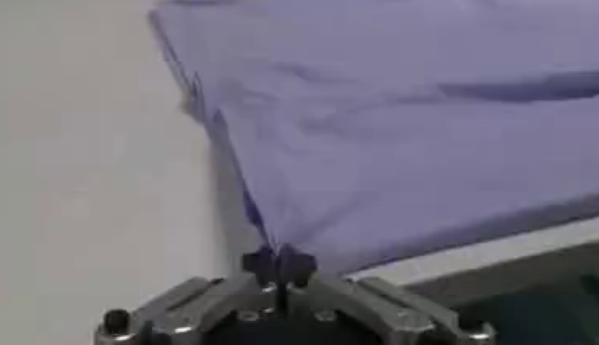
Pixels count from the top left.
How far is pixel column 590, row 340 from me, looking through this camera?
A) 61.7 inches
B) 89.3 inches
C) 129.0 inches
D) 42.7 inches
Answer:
D
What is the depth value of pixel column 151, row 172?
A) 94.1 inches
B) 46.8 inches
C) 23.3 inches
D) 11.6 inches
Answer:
D
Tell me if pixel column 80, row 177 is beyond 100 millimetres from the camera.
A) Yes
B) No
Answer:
A
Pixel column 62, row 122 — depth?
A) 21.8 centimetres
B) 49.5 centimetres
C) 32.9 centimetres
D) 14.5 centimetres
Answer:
C
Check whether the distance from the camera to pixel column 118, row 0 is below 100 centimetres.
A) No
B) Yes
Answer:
B
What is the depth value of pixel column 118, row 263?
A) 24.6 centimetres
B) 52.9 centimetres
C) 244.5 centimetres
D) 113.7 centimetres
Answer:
A
